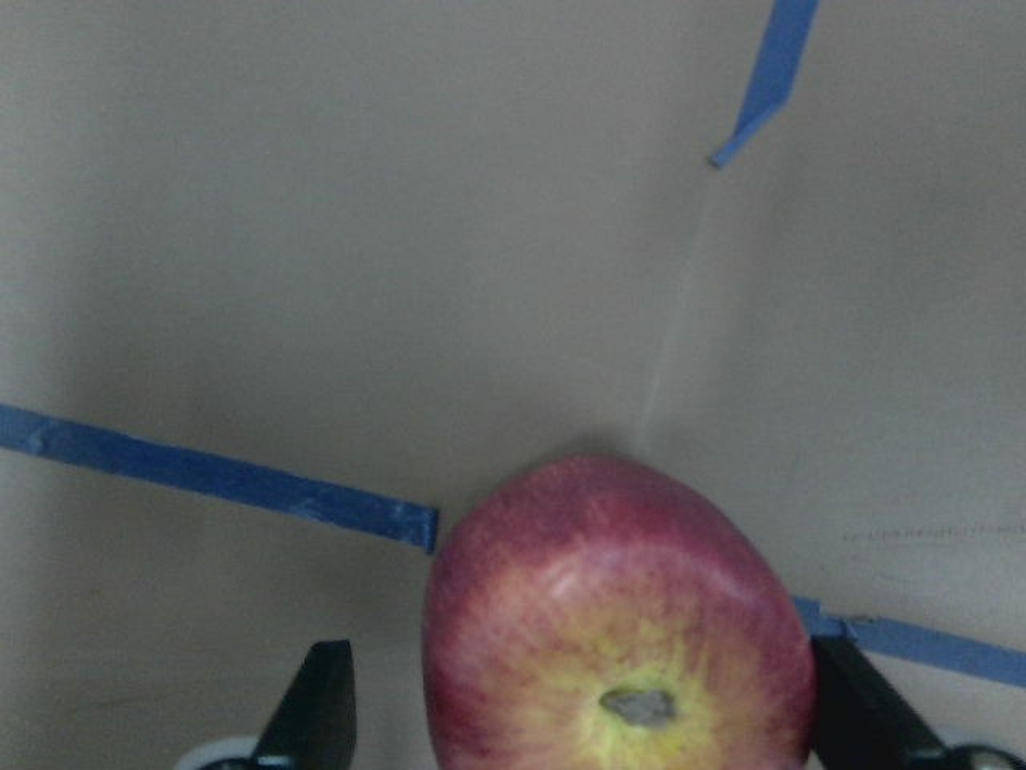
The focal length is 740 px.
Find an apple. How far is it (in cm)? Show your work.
Location: (611, 629)
Edges: (425, 612), (795, 612)
Size in pixels = 795 - 425 = 370 px
Real size ≈ 7.2 cm
Distance from the camera = focal length * real size / size in pixels = 740 * 7.2 / 370 = 14.4 cm
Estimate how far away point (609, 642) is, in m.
0.131
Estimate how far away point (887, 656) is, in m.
0.194
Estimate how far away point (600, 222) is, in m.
0.170
